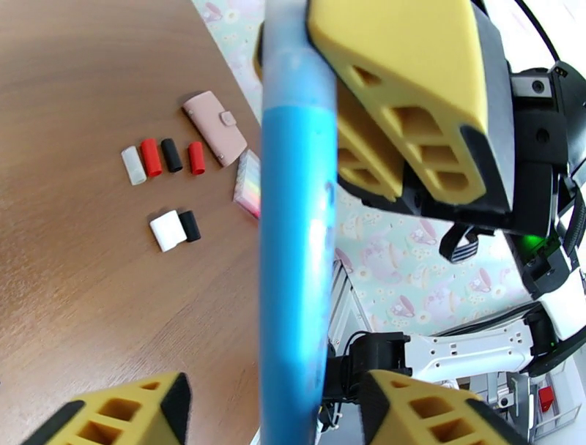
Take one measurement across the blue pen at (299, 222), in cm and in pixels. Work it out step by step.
True size ≈ 1.4 cm
Opposite edges: (260, 222), (333, 223)
Apparent size = sqrt((333 - 260)^2 + (223 - 222)^2) = 73 px
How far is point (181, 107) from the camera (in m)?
0.370
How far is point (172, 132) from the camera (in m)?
0.344
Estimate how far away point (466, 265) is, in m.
0.567
